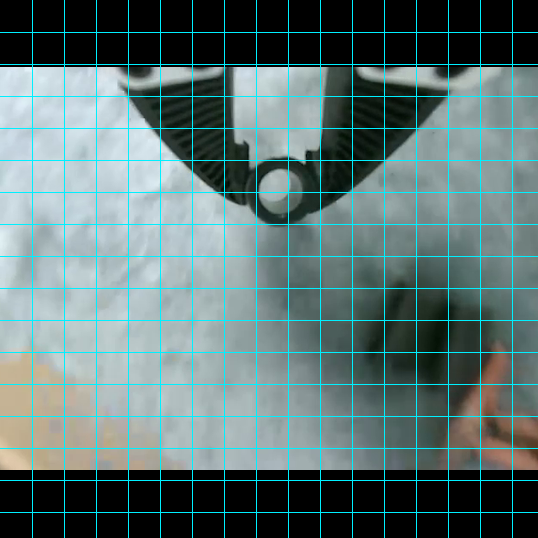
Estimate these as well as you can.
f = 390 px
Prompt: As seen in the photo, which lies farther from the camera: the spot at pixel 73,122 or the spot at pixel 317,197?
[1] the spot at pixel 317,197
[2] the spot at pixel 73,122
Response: [2]

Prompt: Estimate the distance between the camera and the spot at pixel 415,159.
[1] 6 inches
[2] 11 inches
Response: [1]

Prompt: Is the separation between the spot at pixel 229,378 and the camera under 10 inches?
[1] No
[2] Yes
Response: [2]

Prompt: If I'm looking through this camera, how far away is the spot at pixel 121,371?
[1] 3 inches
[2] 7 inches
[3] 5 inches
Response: [2]

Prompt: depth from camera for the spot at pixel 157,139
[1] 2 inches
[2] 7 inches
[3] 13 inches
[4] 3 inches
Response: [2]

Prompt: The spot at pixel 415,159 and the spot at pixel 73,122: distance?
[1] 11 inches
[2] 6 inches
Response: [2]

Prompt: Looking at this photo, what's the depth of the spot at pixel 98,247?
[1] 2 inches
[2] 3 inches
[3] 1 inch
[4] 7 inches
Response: [4]

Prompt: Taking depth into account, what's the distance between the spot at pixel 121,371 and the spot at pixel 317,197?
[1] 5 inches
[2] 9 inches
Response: [1]

